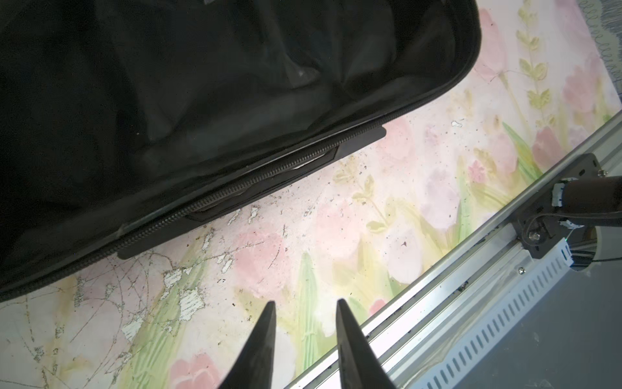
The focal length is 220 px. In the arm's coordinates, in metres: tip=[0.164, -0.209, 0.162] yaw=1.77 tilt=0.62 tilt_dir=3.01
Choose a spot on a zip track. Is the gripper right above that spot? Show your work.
Zip track: pixel (270, 171)
Where the gripper would land: (276, 255)
Offset right in the picture ~ -0.014 m
Offset up in the picture ~ 0.066 m
Picture right, in the arm's axes = (cos(yaw), sin(yaw)) = (cos(1.77), sin(1.77)) = (-0.198, 0.980)
Picture up, in the arm's axes = (-sin(yaw), cos(yaw)) = (-0.980, -0.198)
Move = offset right * picture right + offset up * picture up = -0.014 * (-0.198, 0.980) + 0.066 * (-0.980, -0.198) = (-0.062, -0.027) m
Target = tip + move = (0.164, -0.209) + (-0.062, -0.027) = (0.102, -0.236) m
Distance to move = sqrt((-0.062)**2 + (-0.027)**2) = 0.068 m
Lined up (within 0.02 m)? 0.068 >= 0.02, so no
